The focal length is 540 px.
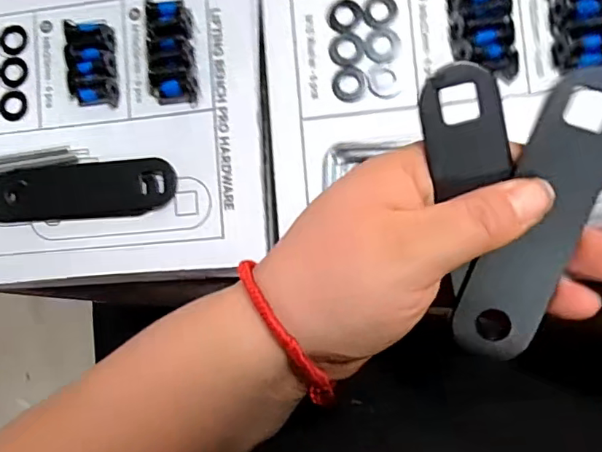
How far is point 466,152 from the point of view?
21.5cm

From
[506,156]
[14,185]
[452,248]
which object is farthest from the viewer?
[14,185]

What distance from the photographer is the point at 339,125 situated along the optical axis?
1.043ft

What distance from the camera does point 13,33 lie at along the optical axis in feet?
1.078

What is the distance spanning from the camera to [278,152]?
0.317 m

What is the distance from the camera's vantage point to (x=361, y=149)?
312 mm

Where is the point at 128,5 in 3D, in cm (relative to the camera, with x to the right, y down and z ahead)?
(-10.8, -13.7, 32.8)

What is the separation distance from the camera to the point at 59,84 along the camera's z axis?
1.064ft

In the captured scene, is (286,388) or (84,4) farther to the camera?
(84,4)

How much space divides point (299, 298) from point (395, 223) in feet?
0.142

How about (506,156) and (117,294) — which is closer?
(506,156)

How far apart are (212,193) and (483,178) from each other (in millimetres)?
157

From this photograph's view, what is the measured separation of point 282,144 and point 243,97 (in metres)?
0.037

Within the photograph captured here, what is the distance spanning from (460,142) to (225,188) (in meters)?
0.146

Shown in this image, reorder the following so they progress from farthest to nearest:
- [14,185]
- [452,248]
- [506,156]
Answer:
[14,185] → [506,156] → [452,248]

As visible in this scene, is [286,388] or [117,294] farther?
[117,294]

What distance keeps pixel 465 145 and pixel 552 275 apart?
5.9 cm

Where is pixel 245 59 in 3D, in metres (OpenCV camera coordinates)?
(-0.034, -0.099, 0.322)

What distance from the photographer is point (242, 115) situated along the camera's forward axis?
319mm

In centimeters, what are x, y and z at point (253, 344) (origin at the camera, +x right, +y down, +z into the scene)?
(-1.8, 4.5, 20.2)

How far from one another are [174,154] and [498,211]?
0.190m

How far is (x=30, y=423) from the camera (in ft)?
0.788

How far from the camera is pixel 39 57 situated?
0.326 m
